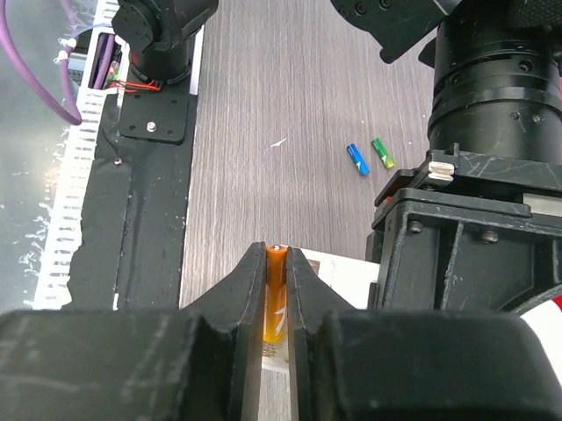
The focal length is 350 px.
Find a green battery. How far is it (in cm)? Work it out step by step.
Position in the image: (381, 151)
Edges: (374, 139), (391, 167)
Size in pixels = √((391 - 374)² + (167 - 139)²) = 33 px
Actual size ≈ 4.2 cm
Distance = focal length · actual size / size in pixels = 350 · 4.2 / 33 = 44.5 cm
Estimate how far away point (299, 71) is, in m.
0.460
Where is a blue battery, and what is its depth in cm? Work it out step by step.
Position in the image: (360, 162)
Edges: (350, 145), (366, 174)
Size in pixels = √((366 - 350)² + (174 - 145)²) = 33 px
Actual size ≈ 4.2 cm
Distance = focal length · actual size / size in pixels = 350 · 4.2 / 33 = 44.5 cm
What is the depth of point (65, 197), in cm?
34.3
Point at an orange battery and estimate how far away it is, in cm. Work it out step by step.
Position in the image: (276, 289)
Edges: (274, 343), (277, 246)
Size in pixels = √((277 - 274)² + (343 - 246)²) = 97 px
Actual size ≈ 3.9 cm
Distance = focal length · actual size / size in pixels = 350 · 3.9 / 97 = 14.1 cm
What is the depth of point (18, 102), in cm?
35.9
